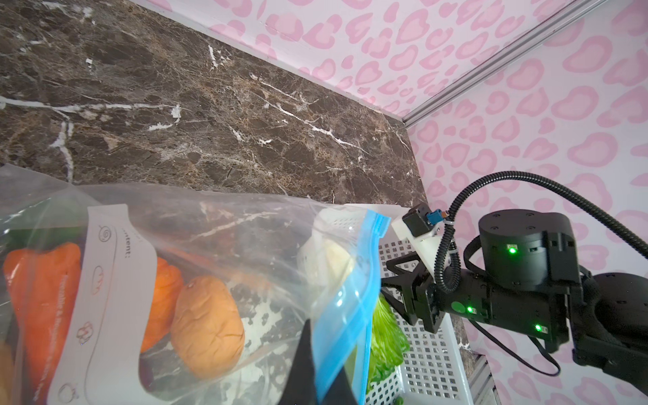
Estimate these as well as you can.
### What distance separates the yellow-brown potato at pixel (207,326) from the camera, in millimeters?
186 millimeters

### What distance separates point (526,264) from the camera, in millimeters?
214 millimeters

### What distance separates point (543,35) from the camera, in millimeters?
552 millimeters

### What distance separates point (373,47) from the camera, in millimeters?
524 millimeters

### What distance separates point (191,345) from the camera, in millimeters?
180 millimeters

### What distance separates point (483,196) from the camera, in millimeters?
666 millimeters

